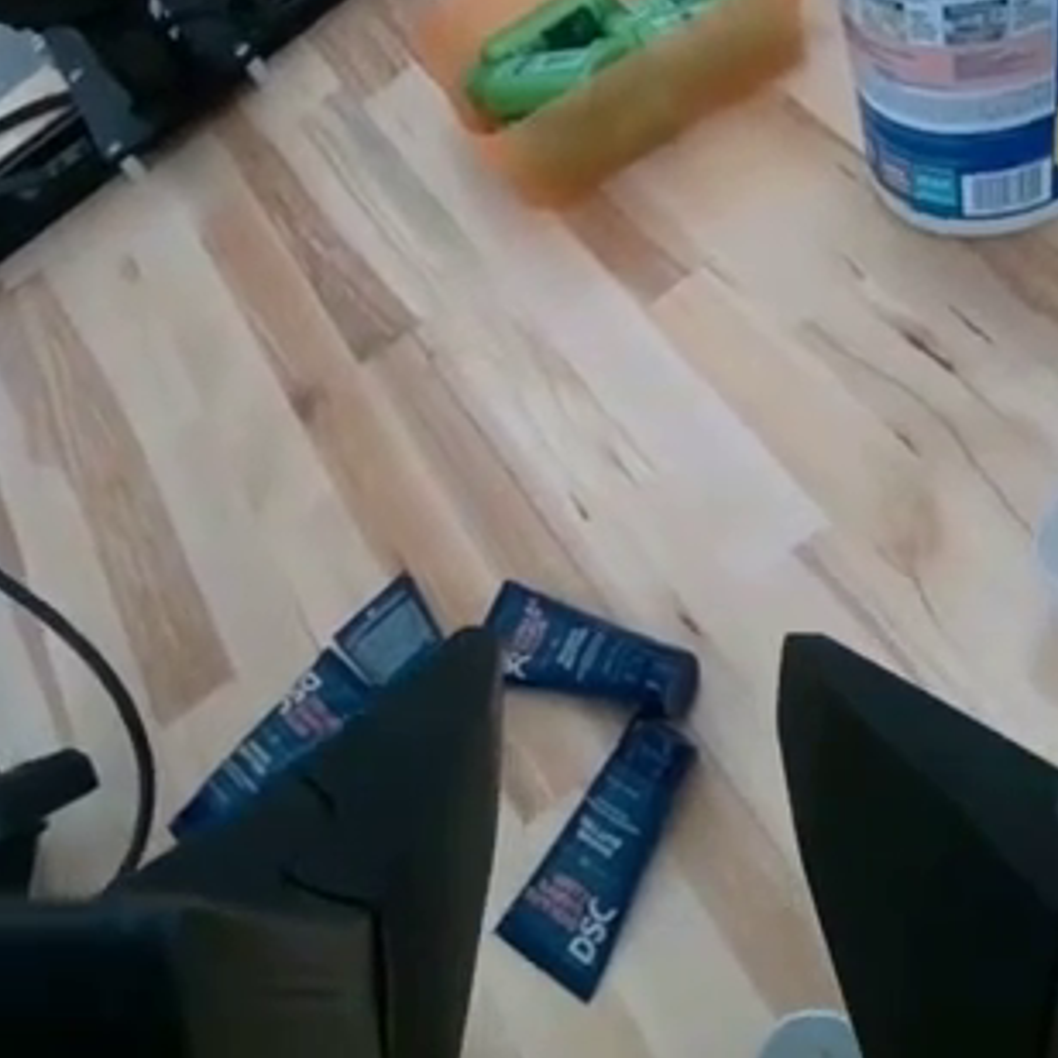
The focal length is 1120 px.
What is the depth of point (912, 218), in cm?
50.7
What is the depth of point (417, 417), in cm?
57.0
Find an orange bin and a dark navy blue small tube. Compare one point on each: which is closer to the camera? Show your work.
Orange bin: at (630, 118), depth ≈ 57.0 cm
Dark navy blue small tube: at (561, 925), depth ≈ 42.1 cm
Depths: 42.1 < 57.0
Answer: dark navy blue small tube
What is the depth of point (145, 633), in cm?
57.1
